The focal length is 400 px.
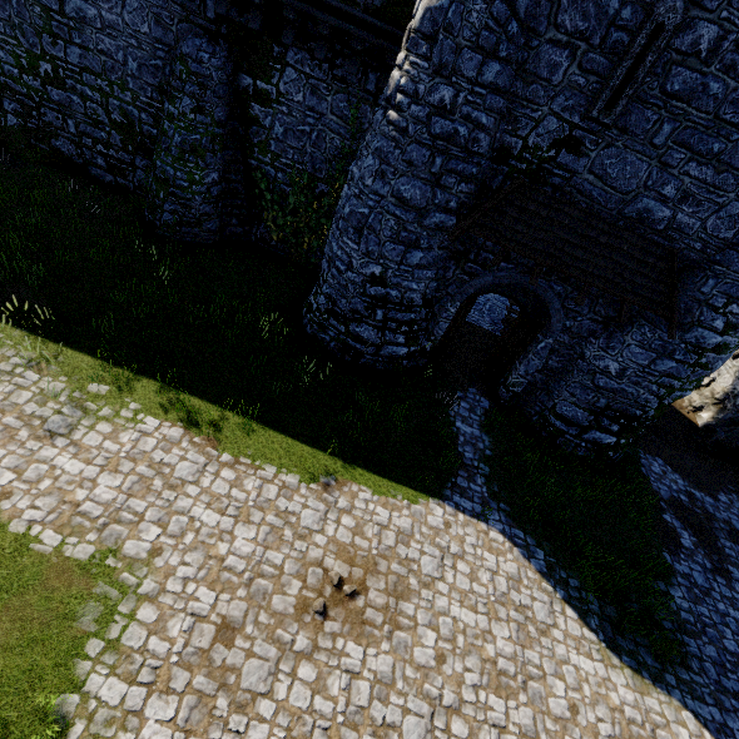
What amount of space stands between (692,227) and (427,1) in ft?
25.7

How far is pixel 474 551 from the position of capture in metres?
9.31

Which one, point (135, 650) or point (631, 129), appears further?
point (631, 129)

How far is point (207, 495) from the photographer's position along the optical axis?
26.4 feet

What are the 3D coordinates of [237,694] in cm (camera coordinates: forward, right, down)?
(610, -203, 500)

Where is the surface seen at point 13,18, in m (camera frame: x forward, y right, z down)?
(12.74, -11.32, -11.16)

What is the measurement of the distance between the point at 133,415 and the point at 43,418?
1610mm

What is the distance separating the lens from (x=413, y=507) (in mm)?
9549

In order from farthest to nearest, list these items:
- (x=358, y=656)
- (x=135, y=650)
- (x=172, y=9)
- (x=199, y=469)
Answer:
(x=172, y=9) > (x=199, y=469) > (x=358, y=656) > (x=135, y=650)

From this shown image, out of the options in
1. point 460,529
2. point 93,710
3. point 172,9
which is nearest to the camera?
point 93,710

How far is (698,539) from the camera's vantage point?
12602mm

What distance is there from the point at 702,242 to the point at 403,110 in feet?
25.8

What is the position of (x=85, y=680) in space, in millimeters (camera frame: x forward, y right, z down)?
(5652, -4060, 4456)

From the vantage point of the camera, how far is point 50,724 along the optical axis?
5.26 m

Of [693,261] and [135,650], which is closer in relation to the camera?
[135,650]

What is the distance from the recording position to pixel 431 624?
7.77 m

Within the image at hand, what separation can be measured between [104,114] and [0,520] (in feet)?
45.8

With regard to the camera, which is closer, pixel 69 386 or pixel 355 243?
pixel 69 386

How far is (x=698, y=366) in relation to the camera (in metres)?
11.2

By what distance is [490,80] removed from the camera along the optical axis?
27.9 feet

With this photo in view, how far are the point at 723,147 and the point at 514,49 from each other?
496 centimetres

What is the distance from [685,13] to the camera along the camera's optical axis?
7.60 metres

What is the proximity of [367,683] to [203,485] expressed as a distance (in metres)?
4.70
